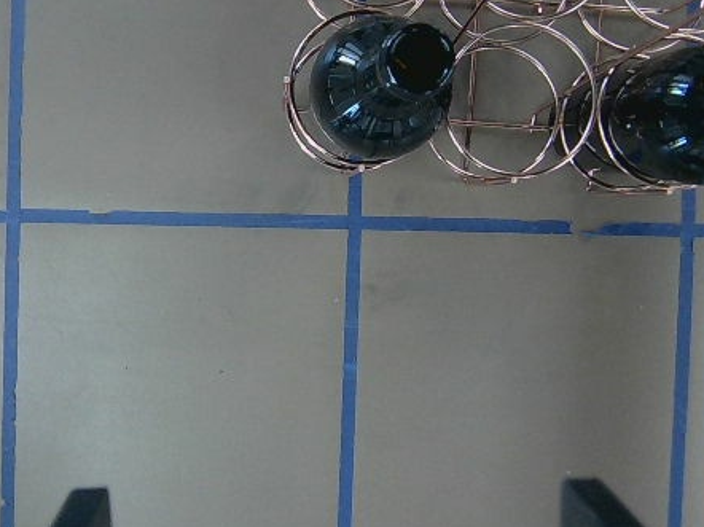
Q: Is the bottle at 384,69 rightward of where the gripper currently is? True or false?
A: true
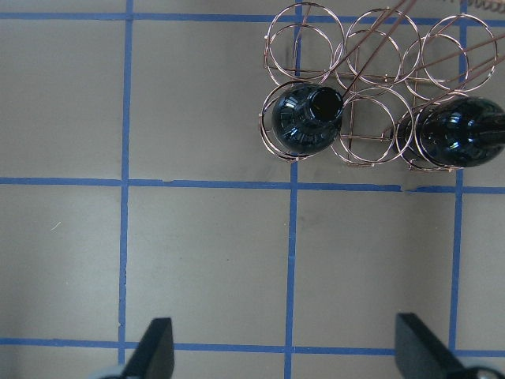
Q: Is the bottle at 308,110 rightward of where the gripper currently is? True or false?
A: true
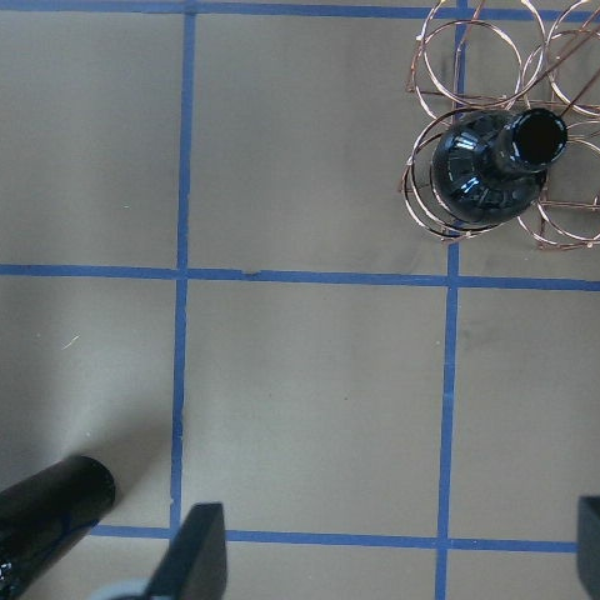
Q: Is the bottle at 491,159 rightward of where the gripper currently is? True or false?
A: true
